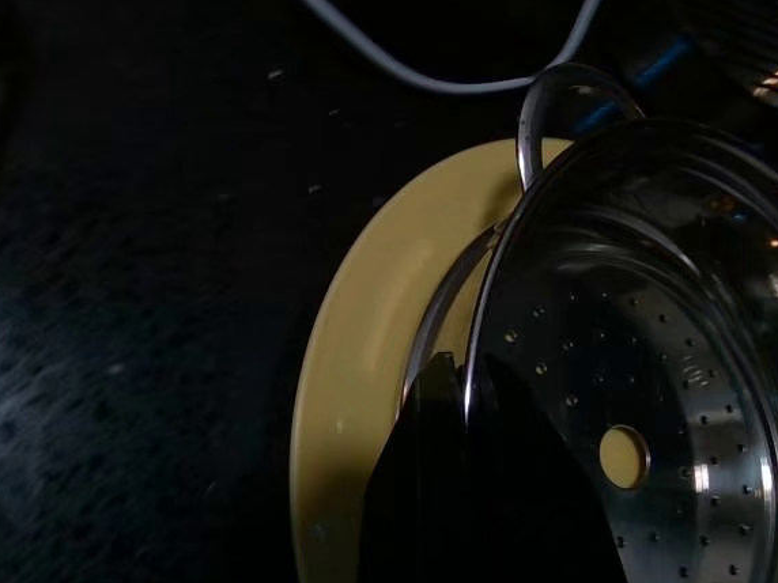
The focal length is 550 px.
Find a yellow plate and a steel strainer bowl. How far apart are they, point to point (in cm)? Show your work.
Yellow plate: pixel (386, 279), depth ≈ 14.6 cm
Steel strainer bowl: pixel (665, 290), depth ≈ 19.2 cm
Difference across the image ≈ 9.5 cm
Depth difference = 19.2 - 14.6 = 4.6 cm
Distance = √(difference across the image² + depth difference²) = √(9.5² + 4.6²) = 10.6 cm
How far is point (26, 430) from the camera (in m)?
0.123
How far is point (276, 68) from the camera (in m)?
0.180
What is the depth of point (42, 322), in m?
0.130
